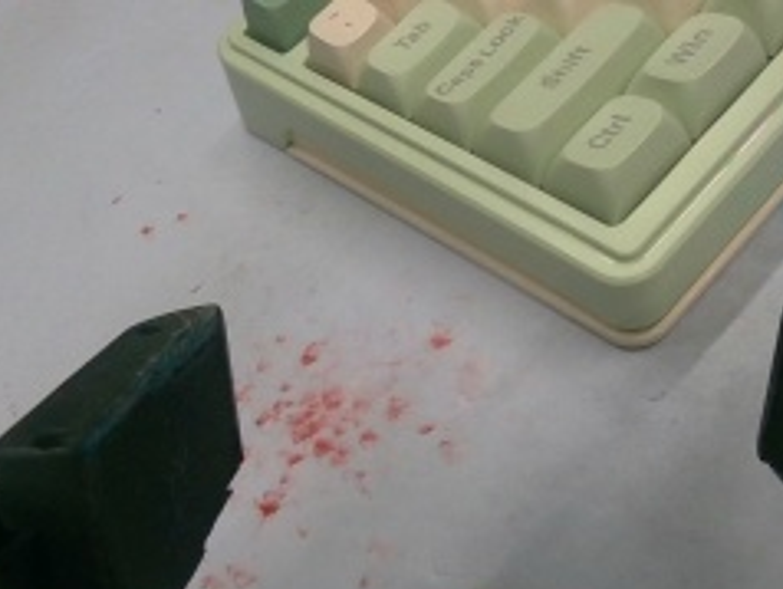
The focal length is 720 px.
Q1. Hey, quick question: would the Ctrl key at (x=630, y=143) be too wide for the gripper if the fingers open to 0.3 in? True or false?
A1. true

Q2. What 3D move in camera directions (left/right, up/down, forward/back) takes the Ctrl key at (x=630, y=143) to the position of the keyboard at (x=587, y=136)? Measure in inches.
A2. 0.3 in to the left, 0.1 in up and 0.2 in forward

